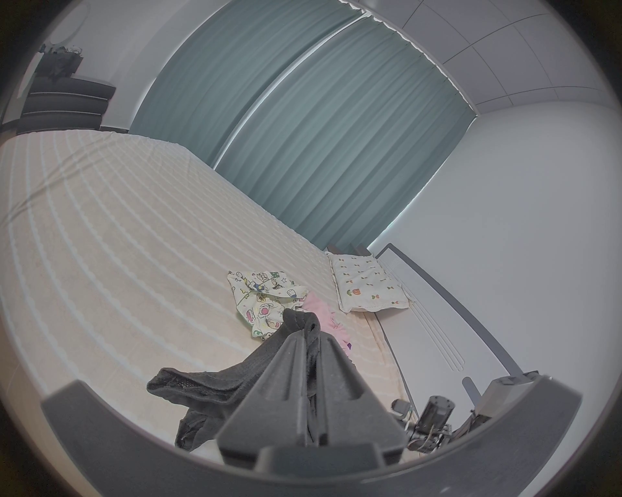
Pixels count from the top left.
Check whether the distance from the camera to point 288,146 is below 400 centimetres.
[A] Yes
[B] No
[A] Yes
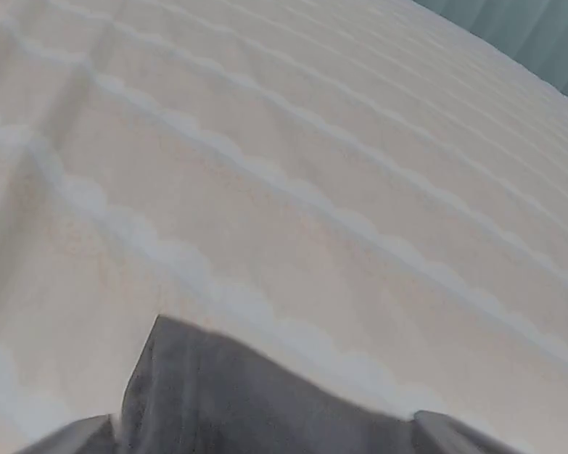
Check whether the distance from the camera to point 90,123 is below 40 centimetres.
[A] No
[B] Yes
[B] Yes
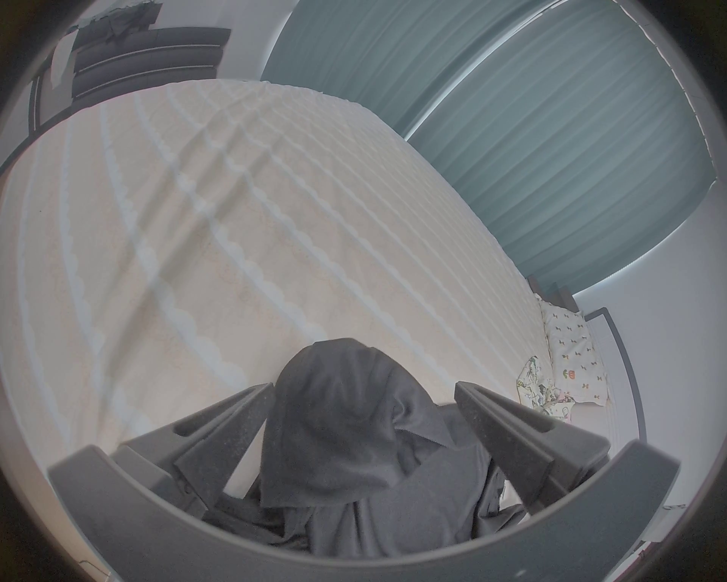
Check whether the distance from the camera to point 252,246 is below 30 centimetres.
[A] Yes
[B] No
[A] Yes
